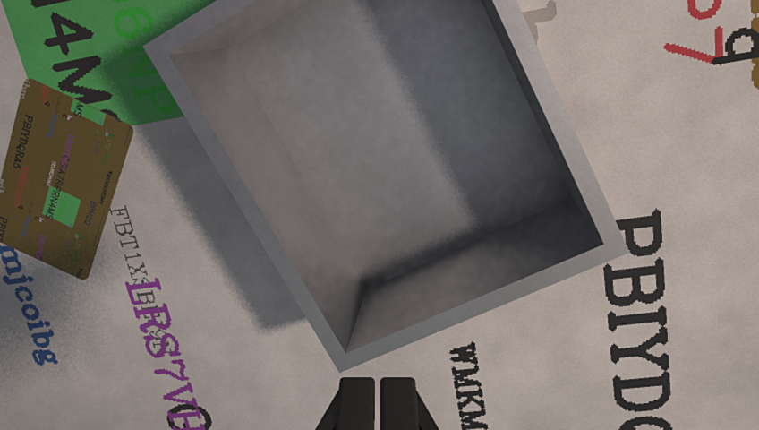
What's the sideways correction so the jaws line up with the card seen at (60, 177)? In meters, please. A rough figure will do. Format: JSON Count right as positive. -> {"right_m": -0.15}
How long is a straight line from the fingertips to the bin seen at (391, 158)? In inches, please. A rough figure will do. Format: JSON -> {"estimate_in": 7}
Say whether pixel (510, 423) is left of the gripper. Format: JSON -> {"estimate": false}
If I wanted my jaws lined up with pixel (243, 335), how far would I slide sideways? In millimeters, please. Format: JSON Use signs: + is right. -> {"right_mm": -68}
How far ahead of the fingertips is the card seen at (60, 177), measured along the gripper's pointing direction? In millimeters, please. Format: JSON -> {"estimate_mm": 191}
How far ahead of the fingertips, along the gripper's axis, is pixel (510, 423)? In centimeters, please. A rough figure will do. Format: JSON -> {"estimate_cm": 16}
